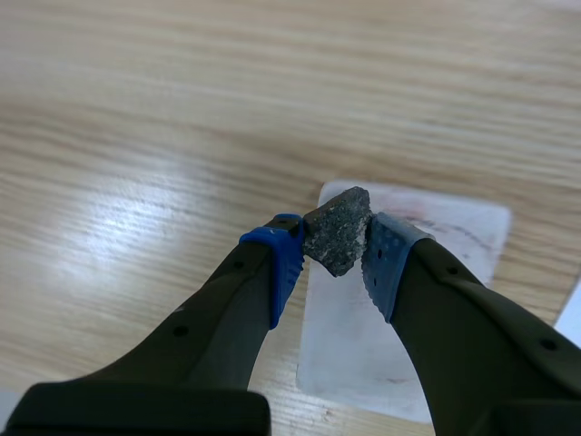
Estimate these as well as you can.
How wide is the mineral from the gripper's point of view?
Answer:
2 centimeters
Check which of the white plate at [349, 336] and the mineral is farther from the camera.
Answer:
the white plate
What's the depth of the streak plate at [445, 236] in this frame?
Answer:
13 centimeters
